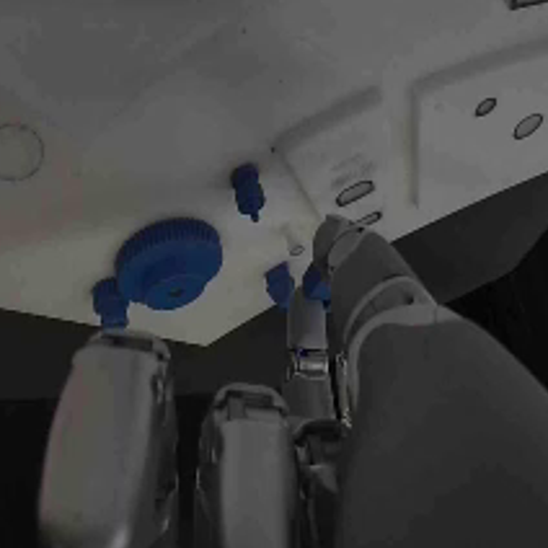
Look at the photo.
Compared to the point at 422,102, how much farther from the lens is the point at 125,275? 0.030 m
how far the point at 422,102 from the point at 99,200 0.147 m
Camera distance of the point at 99,200? 0.148 m
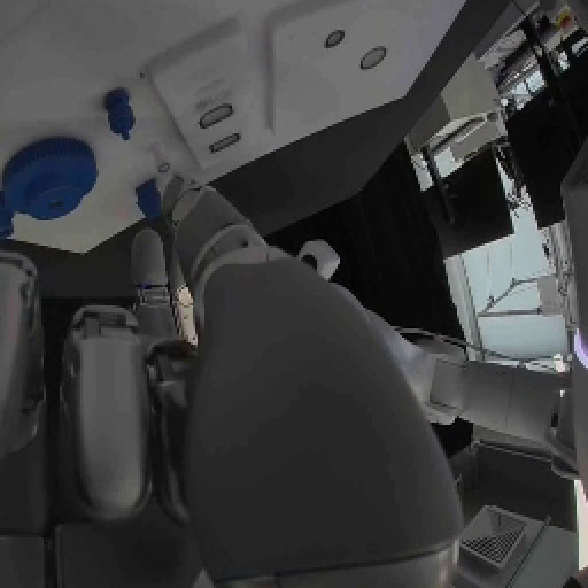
Compared to the point at 12,86, how much farther from the lens is the point at 83,155? 0.059 m
how far the point at 285,65 from the point at 88,118 0.116 m
Camera distance of the point at 302,31? 0.146 m
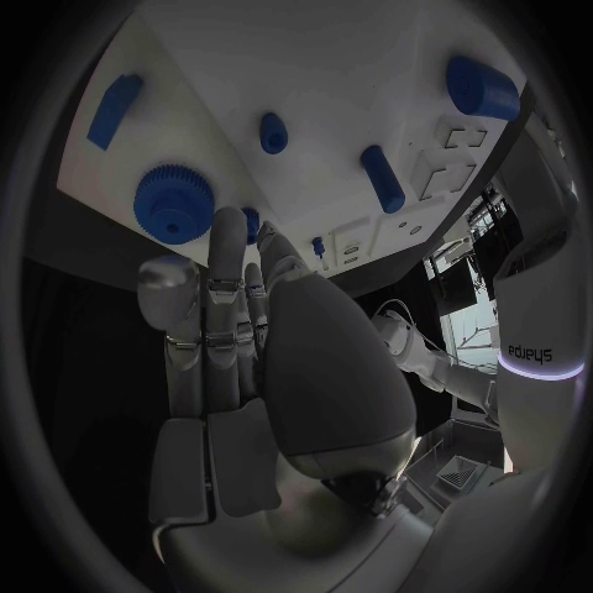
Compared to the point at 256,192, how much farther from the lens is the point at 357,199? 0.033 m
how far the point at 388,188 from the point at 147,252 0.219 m
Camera distance of the point at 147,252? 0.134 m
